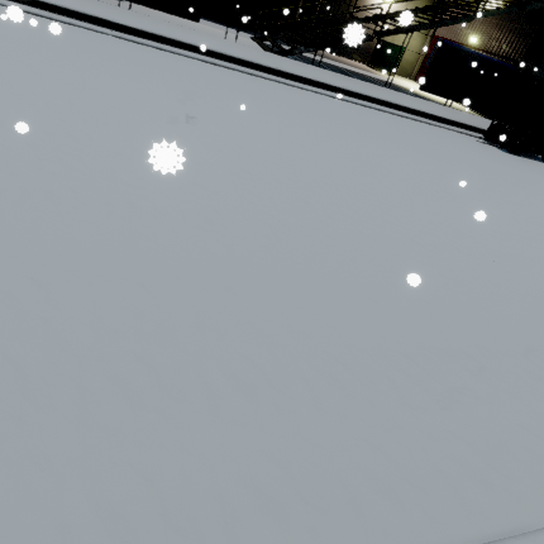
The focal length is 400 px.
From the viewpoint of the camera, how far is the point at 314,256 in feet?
12.7

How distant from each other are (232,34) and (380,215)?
13.4 m

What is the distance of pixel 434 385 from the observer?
2.93 m

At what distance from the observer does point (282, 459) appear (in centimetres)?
216

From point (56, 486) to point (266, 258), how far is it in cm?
223

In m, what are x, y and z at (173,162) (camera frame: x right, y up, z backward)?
(-0.50, 0.57, -2.06)

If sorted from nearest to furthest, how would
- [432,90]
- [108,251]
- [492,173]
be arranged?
1. [108,251]
2. [492,173]
3. [432,90]

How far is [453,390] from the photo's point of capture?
9.67 ft

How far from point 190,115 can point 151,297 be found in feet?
13.9

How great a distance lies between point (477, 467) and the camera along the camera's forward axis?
248 centimetres

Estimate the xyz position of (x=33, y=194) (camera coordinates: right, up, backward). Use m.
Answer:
(-1.96, 0.65, -3.34)

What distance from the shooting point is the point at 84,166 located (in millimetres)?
3928

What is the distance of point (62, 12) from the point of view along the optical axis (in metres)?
8.80

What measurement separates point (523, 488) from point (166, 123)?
544 centimetres

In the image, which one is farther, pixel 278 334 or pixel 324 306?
pixel 324 306

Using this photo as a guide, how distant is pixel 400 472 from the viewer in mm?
2311

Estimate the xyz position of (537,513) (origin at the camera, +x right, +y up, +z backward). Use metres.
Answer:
(1.50, -1.35, -2.37)

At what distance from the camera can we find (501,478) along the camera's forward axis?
247 cm

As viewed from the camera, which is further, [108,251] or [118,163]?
[118,163]

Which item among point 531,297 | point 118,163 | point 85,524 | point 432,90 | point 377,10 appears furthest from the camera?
point 377,10

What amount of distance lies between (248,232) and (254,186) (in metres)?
1.05

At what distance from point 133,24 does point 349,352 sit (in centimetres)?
1000

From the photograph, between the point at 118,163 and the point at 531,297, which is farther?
the point at 531,297
